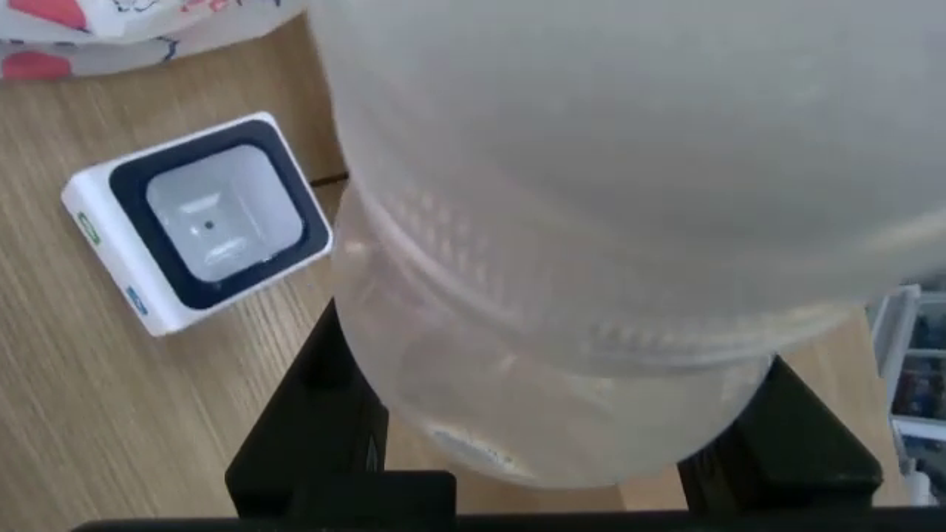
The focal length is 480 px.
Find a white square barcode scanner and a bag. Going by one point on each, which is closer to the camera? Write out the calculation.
White square barcode scanner: pixel (198, 216), depth ~ 26.0 cm
Bag: pixel (67, 37), depth ~ 21.9 cm
Compare the depths: 21.9 < 26.0
Closer to the camera: bag
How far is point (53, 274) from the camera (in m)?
0.262
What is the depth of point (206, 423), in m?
0.303
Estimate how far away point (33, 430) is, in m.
0.251
